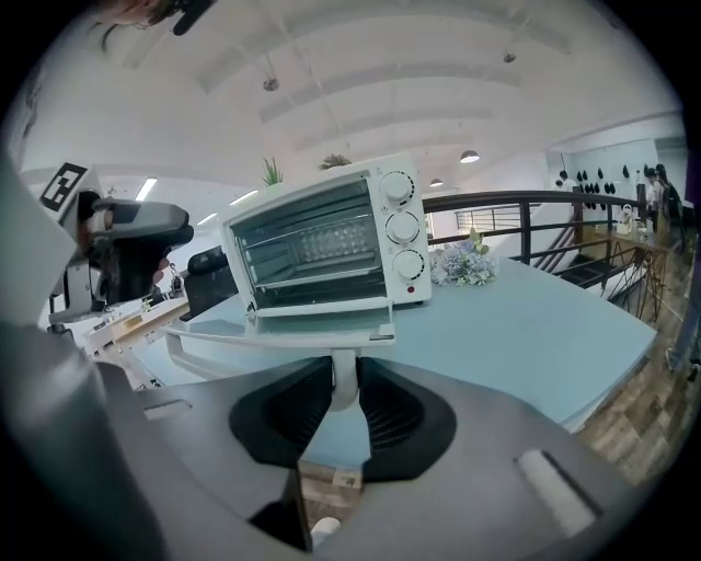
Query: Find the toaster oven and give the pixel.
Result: column 329, row 248
